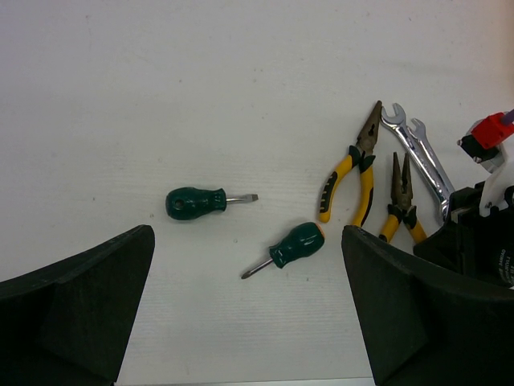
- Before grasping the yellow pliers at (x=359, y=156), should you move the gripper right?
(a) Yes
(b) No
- (a)
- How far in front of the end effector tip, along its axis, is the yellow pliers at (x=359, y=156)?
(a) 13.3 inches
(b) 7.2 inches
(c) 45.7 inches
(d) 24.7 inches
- (b)
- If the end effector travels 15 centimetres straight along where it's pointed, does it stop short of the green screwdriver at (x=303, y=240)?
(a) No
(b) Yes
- (a)
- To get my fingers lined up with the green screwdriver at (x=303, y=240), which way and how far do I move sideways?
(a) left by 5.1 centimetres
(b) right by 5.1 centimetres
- (b)
